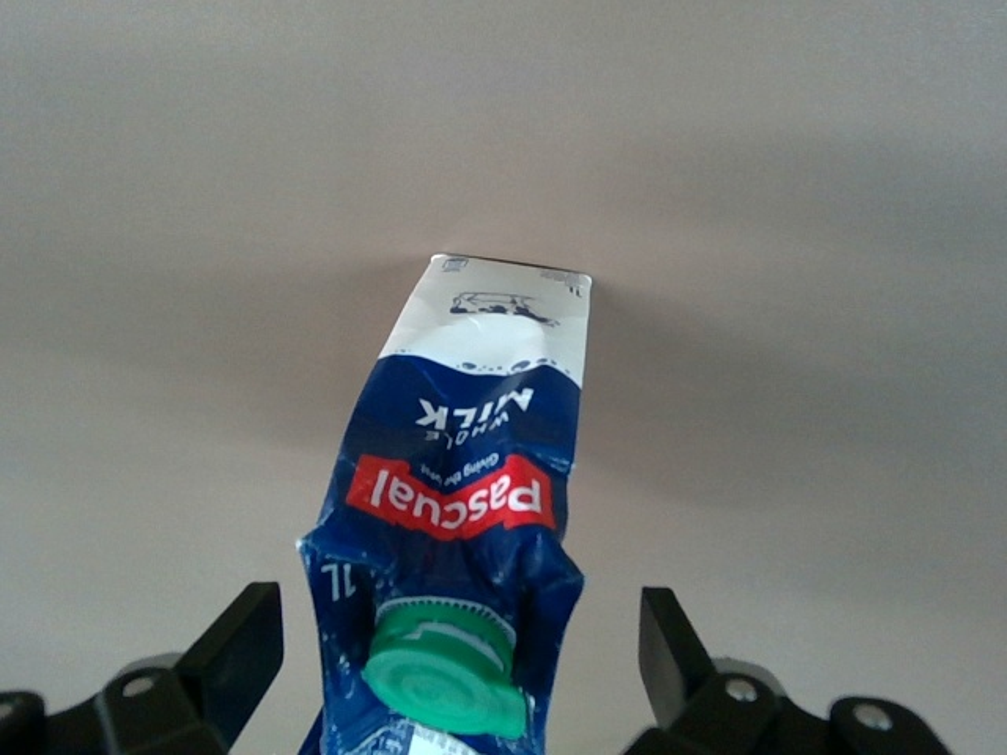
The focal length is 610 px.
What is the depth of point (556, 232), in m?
0.27
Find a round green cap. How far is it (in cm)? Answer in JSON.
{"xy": [438, 667], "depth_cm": 11.6}
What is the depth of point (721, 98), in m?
0.23
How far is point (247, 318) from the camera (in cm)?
30.3
